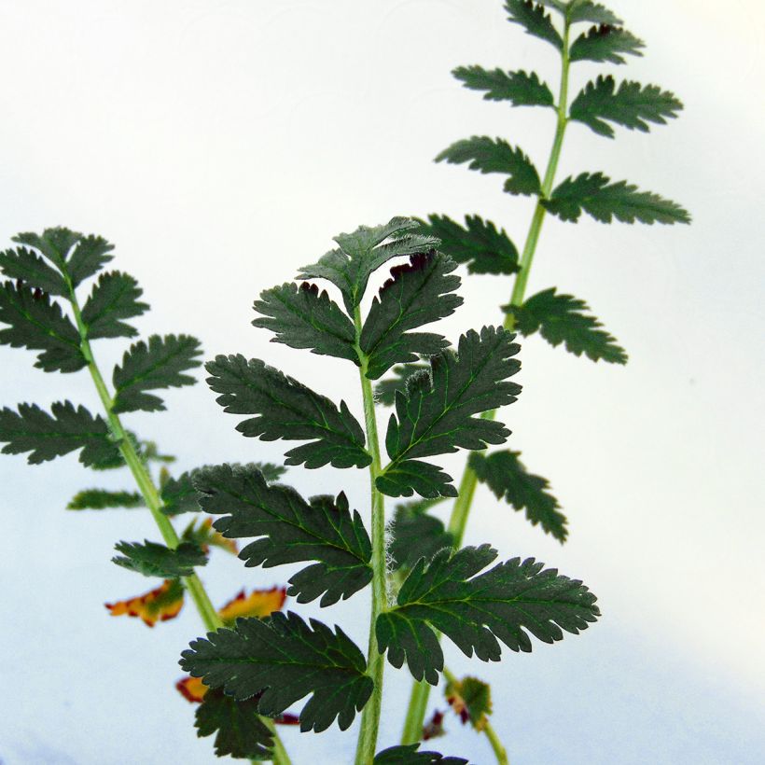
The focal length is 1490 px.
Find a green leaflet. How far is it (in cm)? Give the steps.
Location: (479, 608)
Edges: (376, 625), (591, 593)
Size in the image = sqrt((591 - 376)**2 + (625 - 593)**2) = 217 px
True size ~ 2.7 cm
Depth = focal length * true size / size in the image = 1490 * 2.7 / 217 = 18.5 cm
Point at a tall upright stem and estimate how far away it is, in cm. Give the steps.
Location: (519, 296)
Edges: (407, 738), (569, 27)
Size in the image = sqrt((569 - 407)**2 + (738 - 27)**2) = 729 px
True size ~ 13.7 cm
Depth = focal length * true size / size in the image = 1490 * 13.7 / 729 = 28.0 cm
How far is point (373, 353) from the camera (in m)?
0.191
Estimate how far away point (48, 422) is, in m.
0.238
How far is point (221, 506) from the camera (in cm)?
18.6
